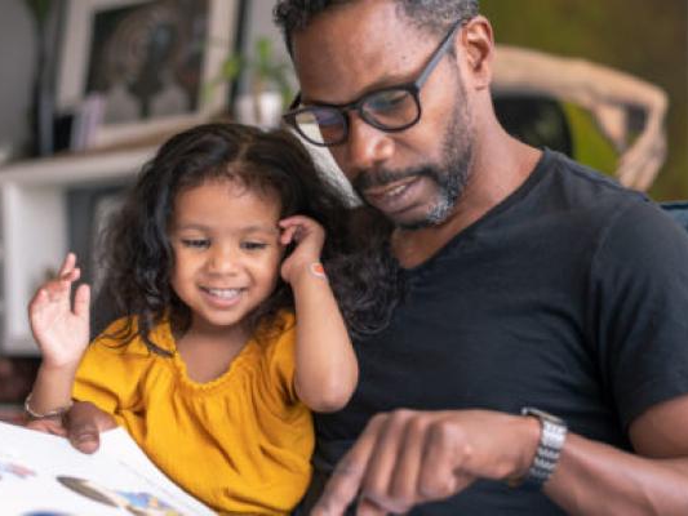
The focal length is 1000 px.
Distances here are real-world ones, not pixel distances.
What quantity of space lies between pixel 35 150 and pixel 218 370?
3.34 meters

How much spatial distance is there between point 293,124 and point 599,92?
163cm

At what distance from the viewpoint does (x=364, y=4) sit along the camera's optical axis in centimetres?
114

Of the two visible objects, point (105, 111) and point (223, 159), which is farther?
point (105, 111)

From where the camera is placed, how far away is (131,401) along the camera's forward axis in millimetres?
1393

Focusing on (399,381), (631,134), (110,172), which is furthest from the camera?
(110,172)

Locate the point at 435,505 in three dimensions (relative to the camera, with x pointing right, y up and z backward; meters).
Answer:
(0.10, -0.28, -1.13)

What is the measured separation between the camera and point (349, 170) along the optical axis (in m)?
1.17

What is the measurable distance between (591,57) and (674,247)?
1.76 m

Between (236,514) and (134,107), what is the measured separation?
290cm

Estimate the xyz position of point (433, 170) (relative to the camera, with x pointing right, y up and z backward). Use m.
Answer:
(0.10, 0.10, -1.18)

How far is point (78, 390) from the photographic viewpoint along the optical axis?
1.37 m

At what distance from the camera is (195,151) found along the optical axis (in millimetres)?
1407

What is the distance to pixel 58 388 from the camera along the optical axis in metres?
1.29

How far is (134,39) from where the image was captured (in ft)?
13.1

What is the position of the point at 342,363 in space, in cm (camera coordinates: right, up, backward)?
(0, -13, -120)

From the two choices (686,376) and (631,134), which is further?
(631,134)

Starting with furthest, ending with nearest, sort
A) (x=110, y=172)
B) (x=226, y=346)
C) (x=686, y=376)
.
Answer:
(x=110, y=172) > (x=226, y=346) > (x=686, y=376)

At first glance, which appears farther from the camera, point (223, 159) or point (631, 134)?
point (631, 134)

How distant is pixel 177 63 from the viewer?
12.5 feet

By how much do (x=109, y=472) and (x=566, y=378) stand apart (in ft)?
1.65

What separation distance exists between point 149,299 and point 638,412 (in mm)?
733

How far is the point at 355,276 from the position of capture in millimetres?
1288
